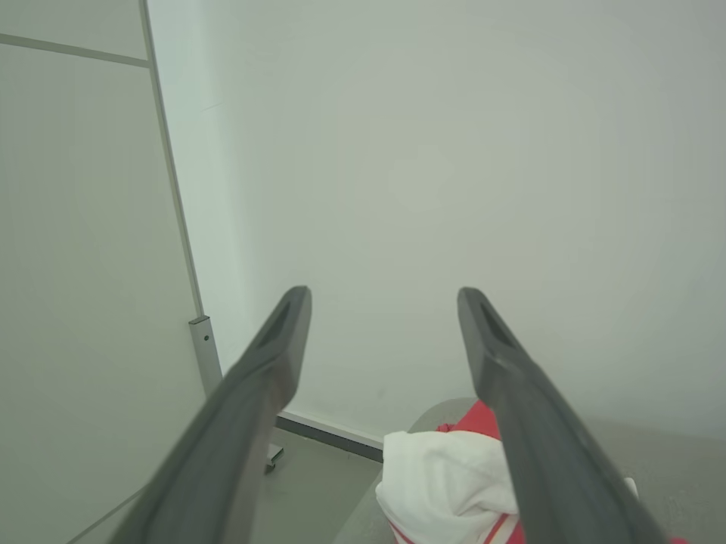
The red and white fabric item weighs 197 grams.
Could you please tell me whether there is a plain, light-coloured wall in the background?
Yes, there is a plain, light-coloured wall in the background.
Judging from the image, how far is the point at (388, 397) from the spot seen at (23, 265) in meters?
0.682
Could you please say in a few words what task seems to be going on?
Picking up a crumpled cloth
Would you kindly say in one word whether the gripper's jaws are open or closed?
Open
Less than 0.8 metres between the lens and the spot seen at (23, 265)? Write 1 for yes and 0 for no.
1
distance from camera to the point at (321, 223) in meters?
0.769
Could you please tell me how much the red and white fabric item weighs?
The red and white fabric item weighs 197 grams.
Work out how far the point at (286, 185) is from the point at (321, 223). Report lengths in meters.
0.119
